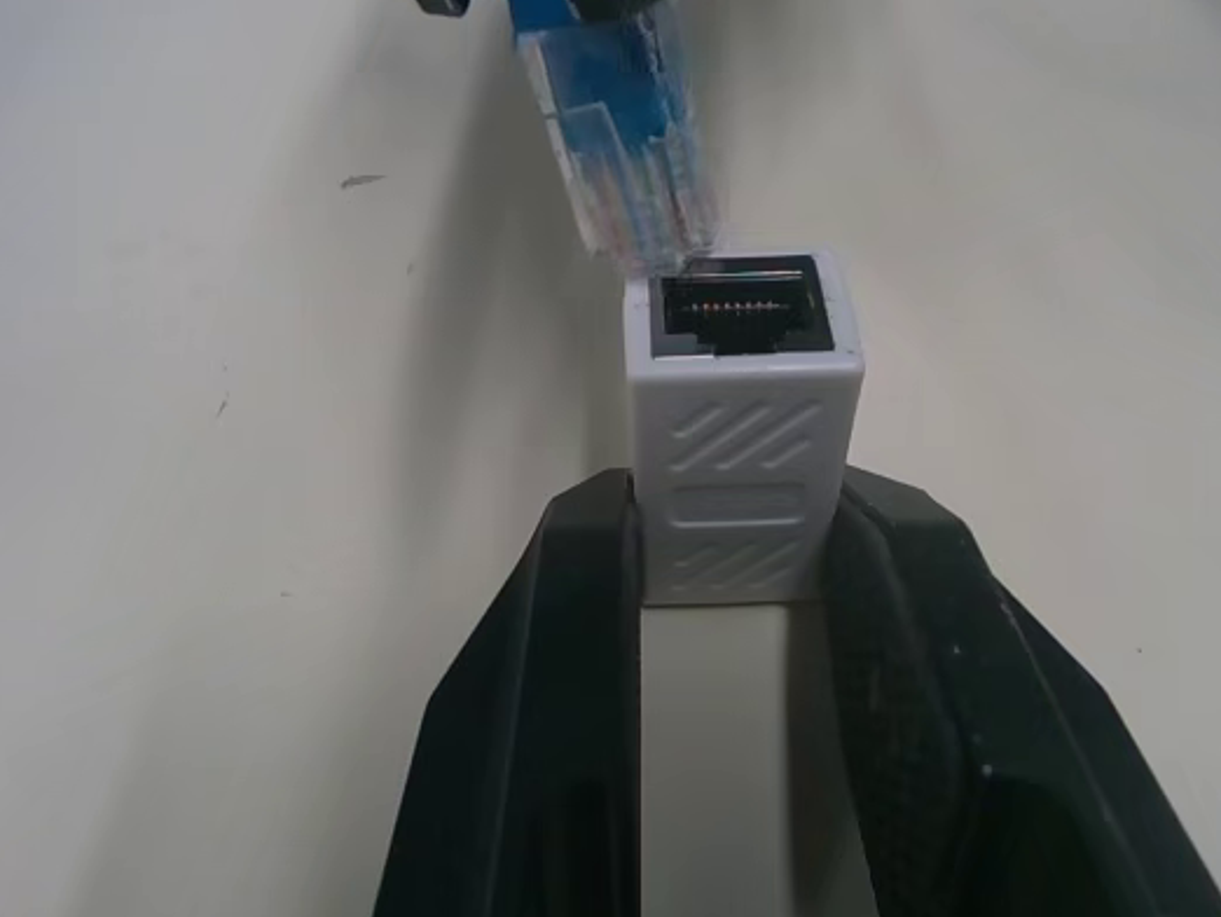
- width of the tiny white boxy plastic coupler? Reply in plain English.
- Just about 1.9 centimetres.
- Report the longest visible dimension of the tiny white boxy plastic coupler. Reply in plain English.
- I make the tiny white boxy plastic coupler about 3.5 centimetres.
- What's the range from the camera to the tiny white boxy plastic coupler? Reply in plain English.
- Maybe 8.1 centimetres.
